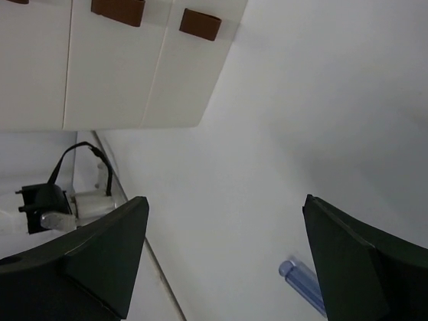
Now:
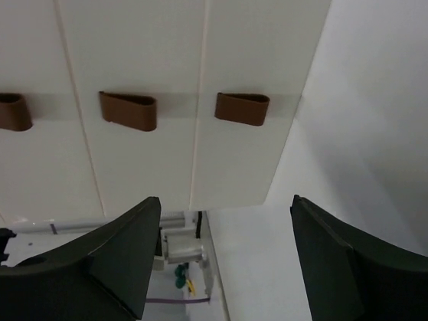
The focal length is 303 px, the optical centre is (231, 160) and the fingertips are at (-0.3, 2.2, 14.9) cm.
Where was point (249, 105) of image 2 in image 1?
[208, 20]
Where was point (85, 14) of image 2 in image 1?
out of view
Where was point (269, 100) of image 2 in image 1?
[221, 21]
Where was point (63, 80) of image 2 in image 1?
out of view
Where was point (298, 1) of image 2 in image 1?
out of view
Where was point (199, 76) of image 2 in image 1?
out of view
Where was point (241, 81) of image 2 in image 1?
[203, 1]
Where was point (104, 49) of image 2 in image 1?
out of view
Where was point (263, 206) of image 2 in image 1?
[196, 129]
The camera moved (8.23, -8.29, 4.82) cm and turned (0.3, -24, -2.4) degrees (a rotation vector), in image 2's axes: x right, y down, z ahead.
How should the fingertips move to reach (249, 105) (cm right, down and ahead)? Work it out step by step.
In image 1: (208, 20)
Lens distortion: small
Corrected for the turn = (208, 20) rotated by (-0.3, 24, 2.4) degrees = (346, 15)
Parallax in x = 346 - 249 = 97 px
Pixels from centre = 346 - 231 = 115 px
Depth = (focal length · move right - pixels from centre · move ahead) / parallax = (303 · 8.23 - 115 · 4.82) / 97 = (2493.69 - 554.3) / 97 = 1939.39 / 97 = 20.0 cm
Right of the camera = (x - centre x) · depth / focal length = (249 - 231) · 20.0 / 303 = 1.2 cm
Down from the camera = (y - centre y) · depth / focal length = (105 - 160) · 20.0 / 303 = -3.6 cm
From the fingertips = (right, down, depth) - fingertips = (1.2, -3.6, 20.0) - (-0.3, 2.2, 14.9) = (1.5, -5.8, 5.1) cm
If I closed now, would that point be between the fingertips? no
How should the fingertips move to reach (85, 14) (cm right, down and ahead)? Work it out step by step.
In image 1: out of view, so can't triangulate
Depth ≈ 15.0 cm
Right of the camera ≈ -7.4 cm
Down from the camera ≈ -7.3 cm
From the fingertips = (right, down, depth) - fingertips = (-7.4, -7.3, 15.0) - (-0.3, 2.2, 14.9) = (-7.1, -9.5, 0.1) cm
If I closed now, would that point be between the fingertips? no
